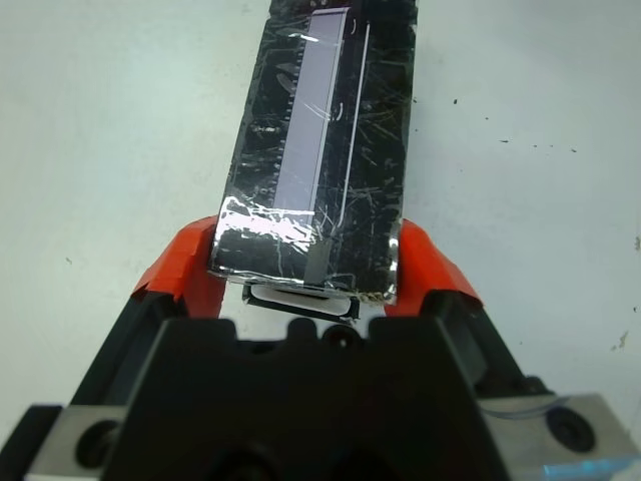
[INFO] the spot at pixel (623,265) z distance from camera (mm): 148
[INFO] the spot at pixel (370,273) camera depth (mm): 92
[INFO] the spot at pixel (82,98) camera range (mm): 153
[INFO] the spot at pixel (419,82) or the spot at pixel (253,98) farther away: spot at pixel (419,82)
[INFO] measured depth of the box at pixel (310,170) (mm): 101
